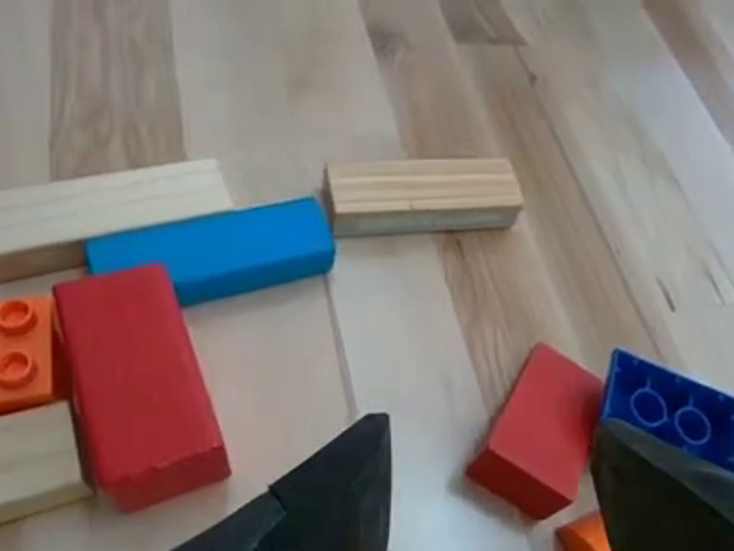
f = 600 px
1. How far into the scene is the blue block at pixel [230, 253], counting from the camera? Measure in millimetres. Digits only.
196
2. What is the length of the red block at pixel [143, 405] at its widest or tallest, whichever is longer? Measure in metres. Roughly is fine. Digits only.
0.06
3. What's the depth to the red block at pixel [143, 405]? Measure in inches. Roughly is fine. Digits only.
6
